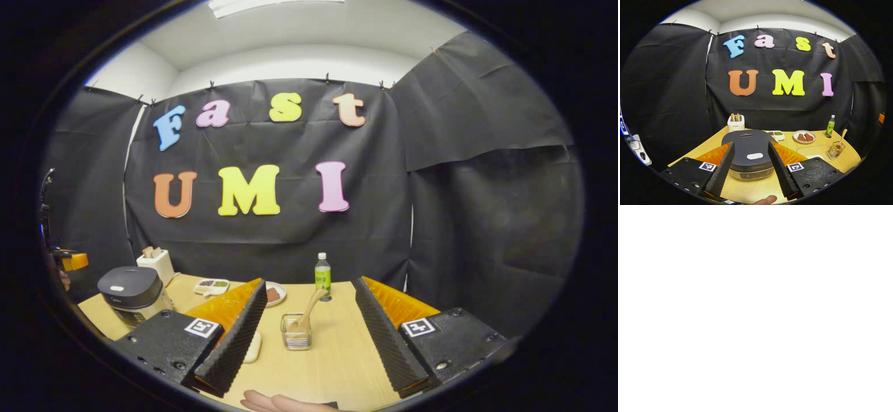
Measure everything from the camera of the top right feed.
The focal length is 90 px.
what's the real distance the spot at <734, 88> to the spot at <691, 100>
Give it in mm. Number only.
480
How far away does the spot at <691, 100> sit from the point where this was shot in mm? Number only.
729
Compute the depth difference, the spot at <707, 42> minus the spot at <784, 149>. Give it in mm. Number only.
646
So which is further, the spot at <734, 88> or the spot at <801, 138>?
spot at <734, 88>
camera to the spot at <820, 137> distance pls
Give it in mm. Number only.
563
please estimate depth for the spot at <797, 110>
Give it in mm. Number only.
876
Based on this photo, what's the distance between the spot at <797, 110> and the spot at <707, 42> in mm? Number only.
1407
